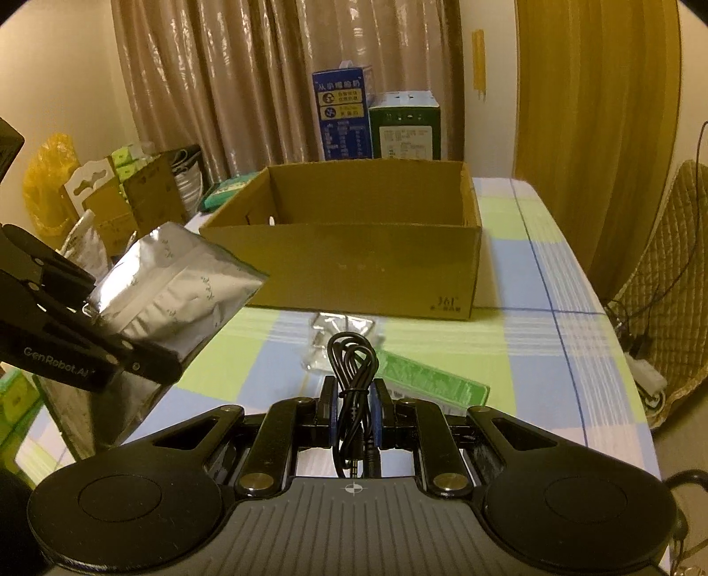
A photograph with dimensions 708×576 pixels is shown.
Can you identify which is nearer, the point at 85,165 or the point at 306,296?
the point at 306,296

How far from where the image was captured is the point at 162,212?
1230mm

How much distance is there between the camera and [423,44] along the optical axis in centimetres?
106.3

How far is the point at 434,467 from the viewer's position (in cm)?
6.1

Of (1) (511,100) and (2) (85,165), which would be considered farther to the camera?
(2) (85,165)

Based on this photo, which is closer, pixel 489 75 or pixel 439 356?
pixel 439 356

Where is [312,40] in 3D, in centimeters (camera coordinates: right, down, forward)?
(-17.6, -117.4, 111.7)

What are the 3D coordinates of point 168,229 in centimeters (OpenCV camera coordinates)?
(-12.2, -5.0, 19.1)

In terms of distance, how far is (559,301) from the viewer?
1.276 ft

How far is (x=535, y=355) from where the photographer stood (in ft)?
1.10

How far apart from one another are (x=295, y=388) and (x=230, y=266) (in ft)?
0.60

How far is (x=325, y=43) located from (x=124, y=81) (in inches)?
47.95

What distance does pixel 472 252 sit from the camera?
32.0cm

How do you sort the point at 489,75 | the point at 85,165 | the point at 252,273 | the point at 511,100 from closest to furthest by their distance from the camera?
the point at 252,273 < the point at 511,100 < the point at 489,75 < the point at 85,165

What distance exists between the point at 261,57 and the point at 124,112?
37.98 inches

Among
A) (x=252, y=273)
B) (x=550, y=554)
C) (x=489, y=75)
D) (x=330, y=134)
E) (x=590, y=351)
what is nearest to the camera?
(x=550, y=554)

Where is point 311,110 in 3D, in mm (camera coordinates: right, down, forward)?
(-192, -916, 1369)

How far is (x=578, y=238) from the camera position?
748 mm

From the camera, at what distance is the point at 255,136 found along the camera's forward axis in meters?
1.49

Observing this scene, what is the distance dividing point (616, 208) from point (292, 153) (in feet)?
4.52

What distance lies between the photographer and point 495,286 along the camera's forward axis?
42.7 centimetres

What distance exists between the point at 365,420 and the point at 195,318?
12.3 centimetres

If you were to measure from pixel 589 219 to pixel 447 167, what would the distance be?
55.4 cm
